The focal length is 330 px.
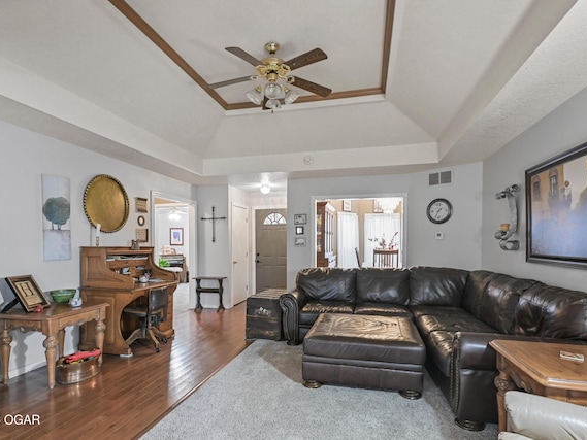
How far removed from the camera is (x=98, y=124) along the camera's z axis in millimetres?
3261

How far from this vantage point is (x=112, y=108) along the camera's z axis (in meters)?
3.36

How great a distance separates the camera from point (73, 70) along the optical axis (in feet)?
9.06

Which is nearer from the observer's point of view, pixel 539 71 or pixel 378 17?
pixel 539 71

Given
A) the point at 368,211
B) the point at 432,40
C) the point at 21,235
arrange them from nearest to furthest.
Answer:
the point at 432,40 → the point at 21,235 → the point at 368,211

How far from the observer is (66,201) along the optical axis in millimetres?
3524

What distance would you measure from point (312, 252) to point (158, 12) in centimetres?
411

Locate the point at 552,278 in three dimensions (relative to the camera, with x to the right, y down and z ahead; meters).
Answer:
(2.25, 0.51, 2.82)

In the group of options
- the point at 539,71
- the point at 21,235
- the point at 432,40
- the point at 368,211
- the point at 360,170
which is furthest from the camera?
the point at 368,211

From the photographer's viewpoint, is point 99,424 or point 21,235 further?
point 21,235

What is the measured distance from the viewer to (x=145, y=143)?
396 cm

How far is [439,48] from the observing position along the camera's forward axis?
261 cm

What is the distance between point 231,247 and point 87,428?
4.10m

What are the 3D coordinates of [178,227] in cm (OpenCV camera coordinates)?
(-392, 25, 1114)

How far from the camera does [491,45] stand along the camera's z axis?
2.36 meters

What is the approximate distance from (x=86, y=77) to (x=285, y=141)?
260 cm

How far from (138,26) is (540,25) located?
9.11 ft

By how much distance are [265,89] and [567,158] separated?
2.46 meters

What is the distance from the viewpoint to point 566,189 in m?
2.57

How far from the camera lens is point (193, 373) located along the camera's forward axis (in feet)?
10.3

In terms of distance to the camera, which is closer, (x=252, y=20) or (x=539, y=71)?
(x=539, y=71)

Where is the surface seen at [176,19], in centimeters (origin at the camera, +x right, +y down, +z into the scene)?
(-92, -158, 256)

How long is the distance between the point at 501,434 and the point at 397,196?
426 cm
